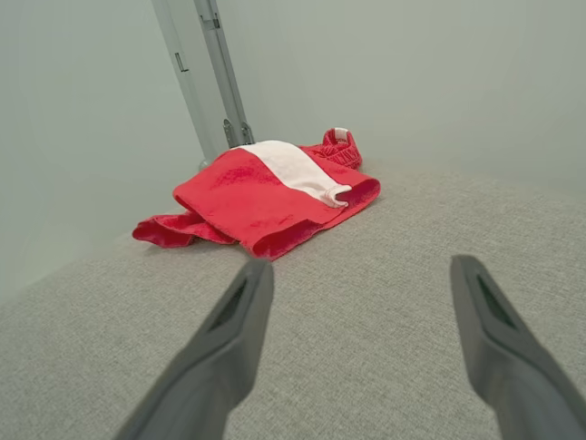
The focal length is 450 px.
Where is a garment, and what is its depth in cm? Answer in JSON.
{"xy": [278, 190], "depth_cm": 42.6}
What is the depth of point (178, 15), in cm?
102.5
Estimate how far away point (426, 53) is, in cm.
74.9
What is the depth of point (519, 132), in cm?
70.4
